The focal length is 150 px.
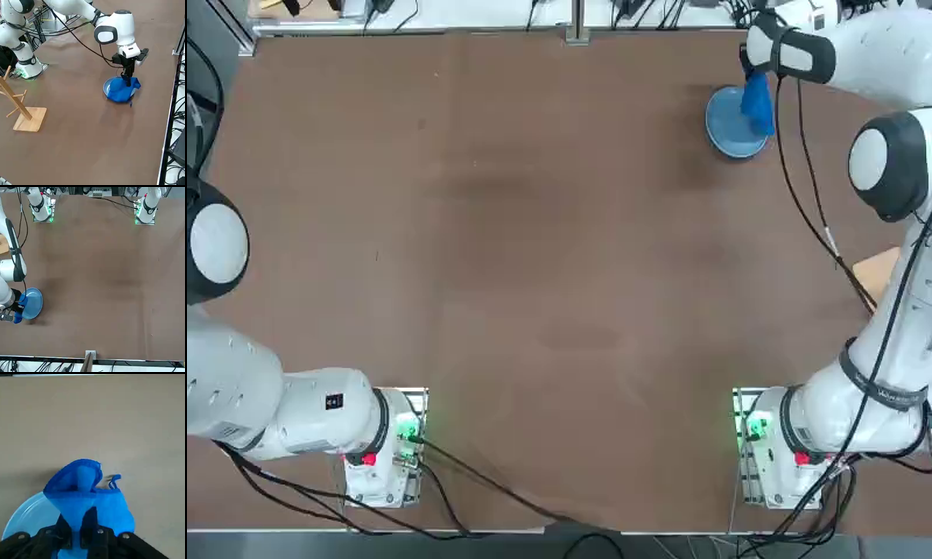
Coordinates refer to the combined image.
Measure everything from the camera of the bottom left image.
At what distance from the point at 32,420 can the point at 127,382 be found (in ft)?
0.635

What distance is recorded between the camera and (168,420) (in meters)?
0.295

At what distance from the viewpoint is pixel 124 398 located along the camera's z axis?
0.287 m

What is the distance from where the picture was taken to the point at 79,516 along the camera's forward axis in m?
0.122

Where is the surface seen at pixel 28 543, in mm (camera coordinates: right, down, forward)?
(-40, 49, 92)

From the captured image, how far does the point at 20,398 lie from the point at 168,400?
281 mm

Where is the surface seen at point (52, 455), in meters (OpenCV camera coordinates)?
(-0.070, -0.019, 0.262)

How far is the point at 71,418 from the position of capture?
271 millimetres

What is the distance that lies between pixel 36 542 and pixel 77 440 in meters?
0.201

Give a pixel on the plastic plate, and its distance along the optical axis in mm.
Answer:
(28, 514), 240 mm

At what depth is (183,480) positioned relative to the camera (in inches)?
11.45

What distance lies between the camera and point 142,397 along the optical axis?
292mm

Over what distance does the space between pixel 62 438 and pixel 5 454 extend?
0.101m

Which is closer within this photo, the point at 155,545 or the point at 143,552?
the point at 143,552

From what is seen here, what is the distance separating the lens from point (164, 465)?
0.945 feet

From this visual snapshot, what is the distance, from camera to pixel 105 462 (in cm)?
27.4

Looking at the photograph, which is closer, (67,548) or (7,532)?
(67,548)

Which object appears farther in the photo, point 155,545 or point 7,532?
point 155,545
